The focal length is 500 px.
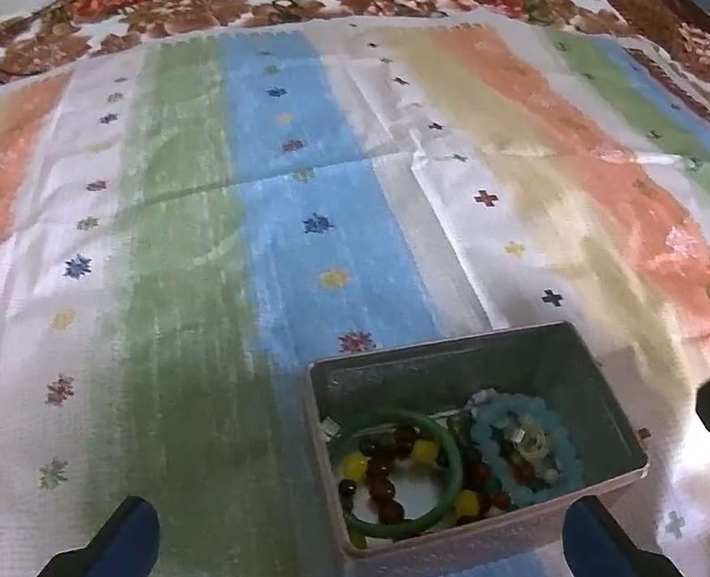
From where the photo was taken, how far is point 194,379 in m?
0.276

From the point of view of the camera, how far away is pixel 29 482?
22.0 centimetres

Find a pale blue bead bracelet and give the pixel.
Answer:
[548,413]

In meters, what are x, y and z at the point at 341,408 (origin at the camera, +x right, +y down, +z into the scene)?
(-0.007, 0.059, 0.242)

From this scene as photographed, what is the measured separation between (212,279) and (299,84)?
0.304 meters

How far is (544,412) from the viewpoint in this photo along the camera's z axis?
264 mm

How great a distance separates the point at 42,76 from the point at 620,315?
79.9cm

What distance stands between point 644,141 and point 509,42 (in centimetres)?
28.0

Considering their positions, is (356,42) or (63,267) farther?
(356,42)

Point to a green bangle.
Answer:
(457, 466)

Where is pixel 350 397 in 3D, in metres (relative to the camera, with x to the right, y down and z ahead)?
(-0.002, 0.052, 0.239)

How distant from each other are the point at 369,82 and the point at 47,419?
1.549ft

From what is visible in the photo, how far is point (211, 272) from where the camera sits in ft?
1.121

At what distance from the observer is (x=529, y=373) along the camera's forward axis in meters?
0.264

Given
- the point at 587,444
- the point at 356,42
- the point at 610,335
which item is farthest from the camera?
the point at 356,42

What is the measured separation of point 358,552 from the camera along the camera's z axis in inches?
6.21

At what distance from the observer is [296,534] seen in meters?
0.218

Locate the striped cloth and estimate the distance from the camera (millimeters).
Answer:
(189, 250), 357 millimeters

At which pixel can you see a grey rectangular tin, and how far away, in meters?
(605, 399), 0.215 meters

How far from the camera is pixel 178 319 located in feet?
1.014
